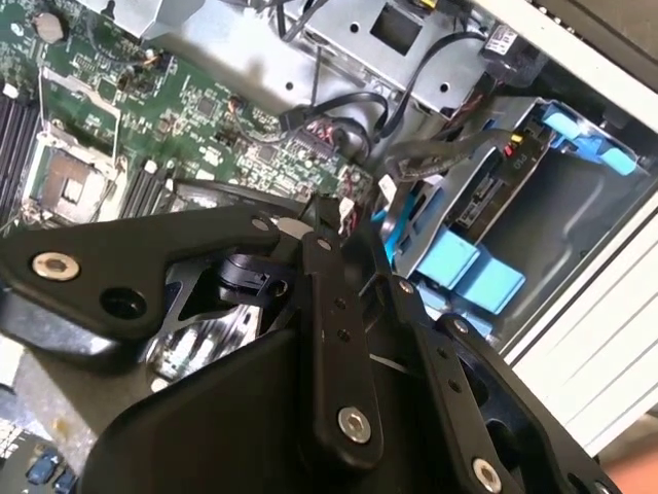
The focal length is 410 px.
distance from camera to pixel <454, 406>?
Roughly 7.6 cm.
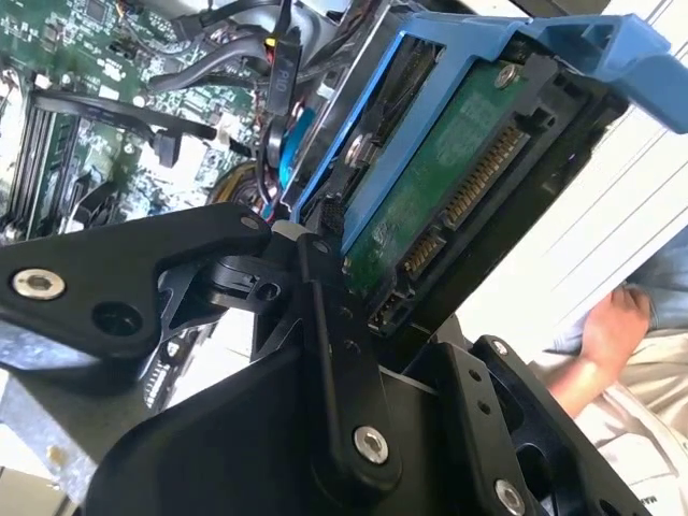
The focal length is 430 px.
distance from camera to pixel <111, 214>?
Roughly 37.3 cm.
